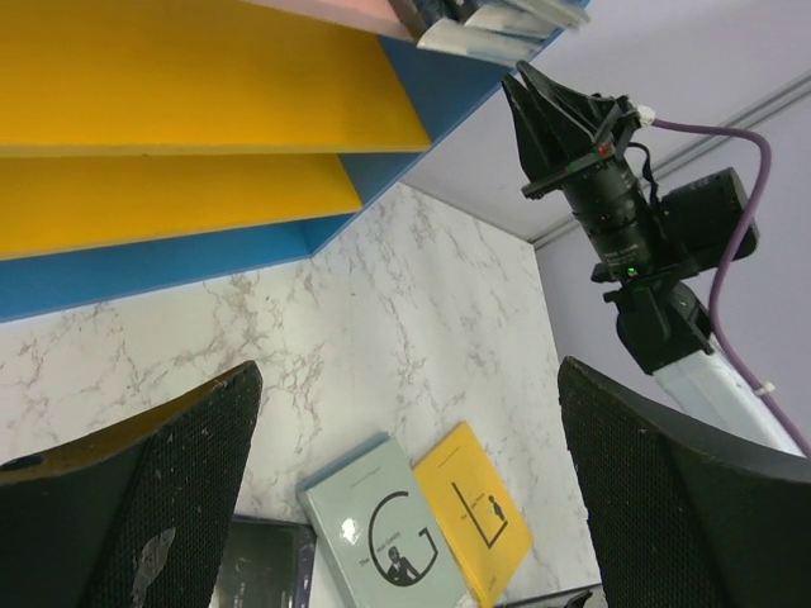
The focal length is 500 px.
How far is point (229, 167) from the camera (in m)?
0.512
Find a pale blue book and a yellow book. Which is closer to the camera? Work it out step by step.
Pale blue book: at (389, 557), depth ≈ 57.6 cm
Yellow book: at (488, 535), depth ≈ 71.3 cm
Depths: 57.6 < 71.3
Closer: pale blue book
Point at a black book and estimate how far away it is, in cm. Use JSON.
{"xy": [269, 556], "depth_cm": 49.0}
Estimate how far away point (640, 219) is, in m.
0.409
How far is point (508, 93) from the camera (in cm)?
37.2
